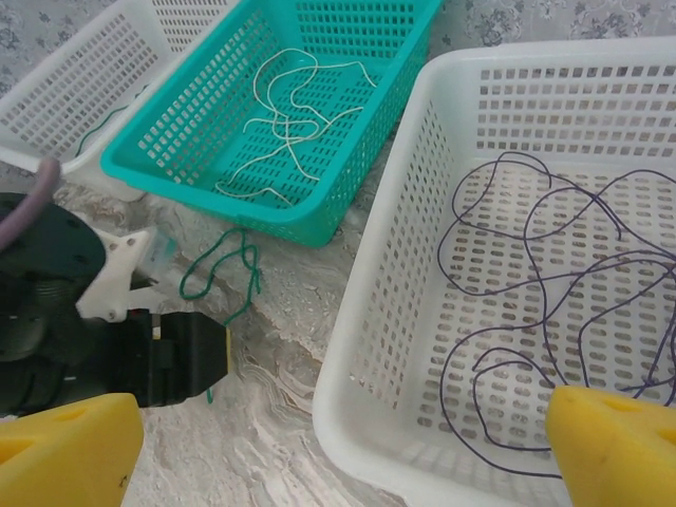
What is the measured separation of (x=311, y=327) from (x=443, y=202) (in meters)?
0.168

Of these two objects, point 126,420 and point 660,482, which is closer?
point 660,482

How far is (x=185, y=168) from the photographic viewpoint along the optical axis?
1.588 ft

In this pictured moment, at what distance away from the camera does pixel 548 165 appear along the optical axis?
0.392 m

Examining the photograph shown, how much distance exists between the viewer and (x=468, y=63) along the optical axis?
0.358 meters

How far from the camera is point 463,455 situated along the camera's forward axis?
0.281 meters

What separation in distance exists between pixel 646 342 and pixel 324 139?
0.371m

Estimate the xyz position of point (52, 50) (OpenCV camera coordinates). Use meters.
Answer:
(-0.415, -0.295, 0.590)

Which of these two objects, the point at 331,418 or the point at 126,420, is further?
the point at 331,418

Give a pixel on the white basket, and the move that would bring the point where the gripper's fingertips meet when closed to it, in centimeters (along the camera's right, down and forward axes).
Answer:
[380,296], offset (2.7, -0.7, 18.9)

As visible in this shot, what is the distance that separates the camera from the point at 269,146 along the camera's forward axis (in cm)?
51.4

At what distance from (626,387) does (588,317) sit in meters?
0.054

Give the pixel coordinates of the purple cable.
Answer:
[546,318]

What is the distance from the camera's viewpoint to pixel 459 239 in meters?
0.378

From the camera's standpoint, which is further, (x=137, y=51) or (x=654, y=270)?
(x=137, y=51)

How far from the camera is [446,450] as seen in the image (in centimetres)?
28.5

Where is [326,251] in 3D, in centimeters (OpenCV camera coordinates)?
(-1.3, -0.2, 41.4)

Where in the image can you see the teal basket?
(391, 95)

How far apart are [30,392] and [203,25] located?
586 mm

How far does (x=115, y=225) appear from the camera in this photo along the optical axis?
1.684 ft
